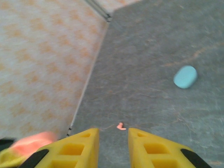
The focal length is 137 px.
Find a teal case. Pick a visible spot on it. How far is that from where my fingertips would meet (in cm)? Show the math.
Where the fingertips would meet: at (114, 134), depth ~ 9.3 cm
Teal case: at (185, 77), depth ~ 34.4 cm
Ahead = object depth - fingertip depth = 34.4 - 9.3 = 25.1 cm
Right of the fingertips ~ 18.2 cm
Down from the fingertips ~ -5.0 cm
Distance = sqrt(ahead**2 + right**2 + down**2) = sqrt(25.1**2 + 18.2**2 + (-5.0)**2) = 31.4 cm
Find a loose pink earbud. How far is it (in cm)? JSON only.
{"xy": [120, 126], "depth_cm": 44.6}
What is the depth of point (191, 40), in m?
0.388
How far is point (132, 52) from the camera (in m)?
0.532
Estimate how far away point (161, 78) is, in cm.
41.3
